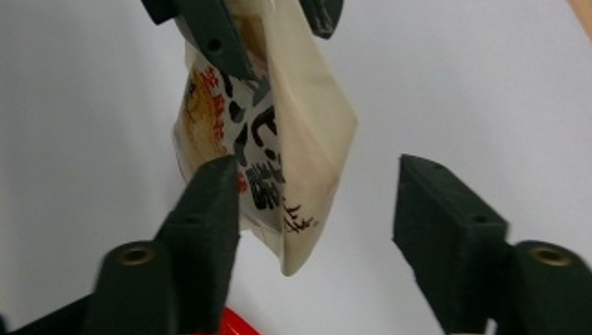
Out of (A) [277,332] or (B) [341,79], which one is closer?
(A) [277,332]

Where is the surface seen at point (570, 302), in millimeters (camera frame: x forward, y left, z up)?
(58, -39, -19)

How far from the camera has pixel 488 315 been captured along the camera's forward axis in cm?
7.6

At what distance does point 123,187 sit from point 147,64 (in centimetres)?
9.3

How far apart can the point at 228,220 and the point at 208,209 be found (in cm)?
1.1

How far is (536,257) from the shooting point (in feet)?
0.221

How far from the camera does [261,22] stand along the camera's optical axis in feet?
0.283

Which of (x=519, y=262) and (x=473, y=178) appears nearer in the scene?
(x=519, y=262)

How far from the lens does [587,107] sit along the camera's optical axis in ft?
1.133

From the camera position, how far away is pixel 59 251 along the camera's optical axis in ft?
0.757

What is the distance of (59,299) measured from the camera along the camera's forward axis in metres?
0.222

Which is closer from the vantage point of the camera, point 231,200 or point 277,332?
point 231,200

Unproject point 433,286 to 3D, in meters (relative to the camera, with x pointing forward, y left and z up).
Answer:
(0.081, -0.028, -0.024)

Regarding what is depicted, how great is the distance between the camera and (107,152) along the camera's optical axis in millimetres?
256

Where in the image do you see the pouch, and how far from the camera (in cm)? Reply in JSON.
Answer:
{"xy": [296, 136], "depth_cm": 8.6}

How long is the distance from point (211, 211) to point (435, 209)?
0.043m

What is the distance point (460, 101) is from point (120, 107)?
260 millimetres

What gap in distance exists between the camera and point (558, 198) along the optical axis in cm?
30.8
